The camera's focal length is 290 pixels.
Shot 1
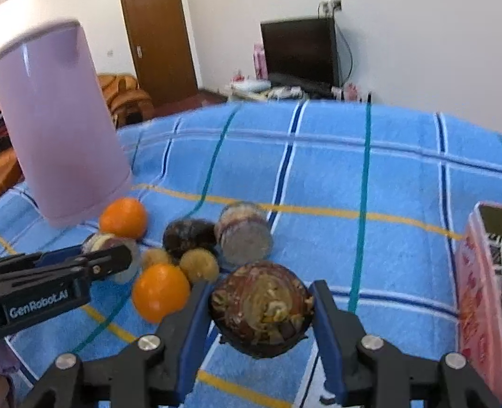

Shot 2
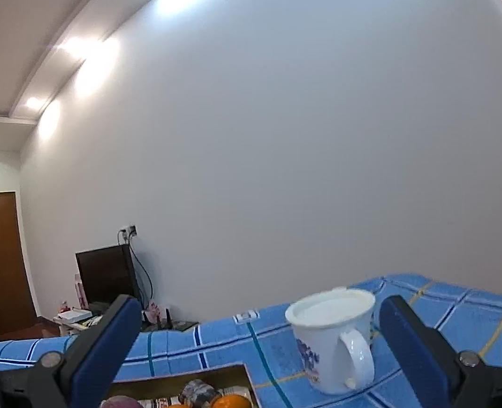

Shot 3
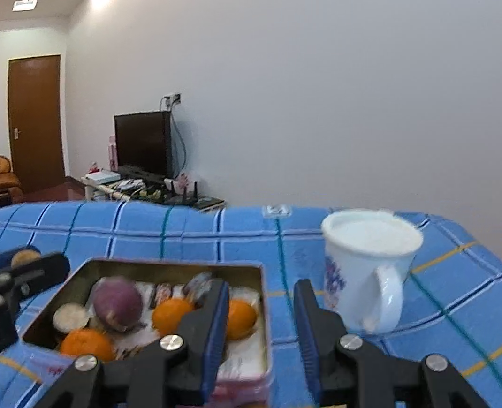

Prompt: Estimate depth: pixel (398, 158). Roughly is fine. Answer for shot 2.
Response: I'd say 41 inches.

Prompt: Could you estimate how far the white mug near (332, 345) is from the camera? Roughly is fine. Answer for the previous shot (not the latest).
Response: It's roughly 10 inches from the lens.

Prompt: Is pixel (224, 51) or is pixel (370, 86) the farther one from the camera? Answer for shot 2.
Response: Pixel (224, 51) is further away.

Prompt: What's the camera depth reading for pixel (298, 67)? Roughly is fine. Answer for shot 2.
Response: Roughly 49 inches.

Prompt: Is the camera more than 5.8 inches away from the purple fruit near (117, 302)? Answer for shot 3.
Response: yes

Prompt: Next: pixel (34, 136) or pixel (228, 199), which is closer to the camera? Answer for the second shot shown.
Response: That's pixel (228, 199).

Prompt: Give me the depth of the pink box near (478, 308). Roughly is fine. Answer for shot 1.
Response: Looks like 4 inches.

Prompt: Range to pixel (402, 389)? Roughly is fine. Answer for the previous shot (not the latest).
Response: 8 inches.

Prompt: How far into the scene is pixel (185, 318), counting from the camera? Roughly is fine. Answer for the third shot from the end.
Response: The depth is 4 inches.

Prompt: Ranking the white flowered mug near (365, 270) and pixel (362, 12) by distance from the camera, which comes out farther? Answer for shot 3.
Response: Pixel (362, 12) is the farther one.

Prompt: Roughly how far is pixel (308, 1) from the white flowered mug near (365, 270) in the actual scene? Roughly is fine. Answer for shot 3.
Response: Estimated: 52 inches.

